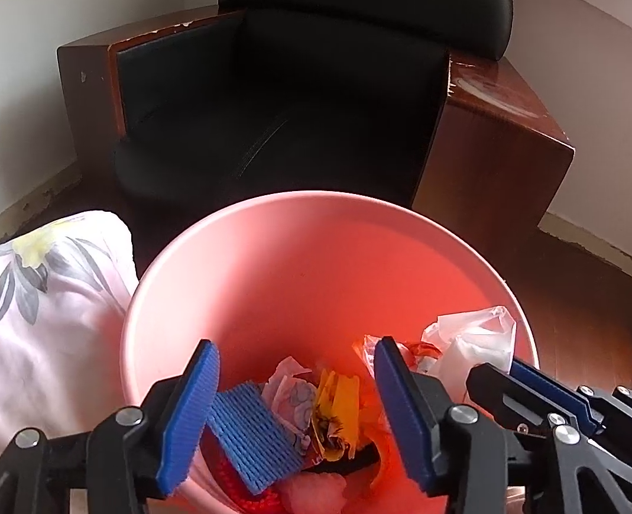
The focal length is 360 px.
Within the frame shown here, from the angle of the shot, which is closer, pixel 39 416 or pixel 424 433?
pixel 424 433

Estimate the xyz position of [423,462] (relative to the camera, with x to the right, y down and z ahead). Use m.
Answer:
(0.024, 0.046, 0.070)

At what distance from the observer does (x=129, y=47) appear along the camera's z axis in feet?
1.686

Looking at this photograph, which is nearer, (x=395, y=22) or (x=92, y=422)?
(x=92, y=422)

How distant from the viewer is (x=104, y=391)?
15.9 cm

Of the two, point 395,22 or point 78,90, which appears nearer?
point 78,90

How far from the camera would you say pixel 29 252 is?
0.201 meters

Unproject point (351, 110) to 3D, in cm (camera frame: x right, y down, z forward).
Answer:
(8.2, -32.7, 76.7)

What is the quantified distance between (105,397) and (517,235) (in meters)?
0.496

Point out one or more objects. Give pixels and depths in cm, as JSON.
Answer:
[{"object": "yellow-orange wrapper", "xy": [337, 416], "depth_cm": 27.9}, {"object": "flowered paper", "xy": [293, 395], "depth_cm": 30.6}, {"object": "black armchair", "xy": [302, 90], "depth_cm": 82.6}, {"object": "pink bin", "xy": [278, 256], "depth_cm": 26.8}, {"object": "plastic wrapper", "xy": [473, 339], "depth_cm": 14.3}]

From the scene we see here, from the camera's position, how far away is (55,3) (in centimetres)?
64.9

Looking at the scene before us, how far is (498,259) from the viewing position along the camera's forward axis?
48.7 centimetres

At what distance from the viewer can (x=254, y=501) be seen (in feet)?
0.726

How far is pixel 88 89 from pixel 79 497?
68.3 centimetres

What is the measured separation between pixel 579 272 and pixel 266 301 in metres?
1.225

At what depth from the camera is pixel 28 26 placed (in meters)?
0.611

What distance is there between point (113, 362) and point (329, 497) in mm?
204

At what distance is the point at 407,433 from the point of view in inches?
3.23
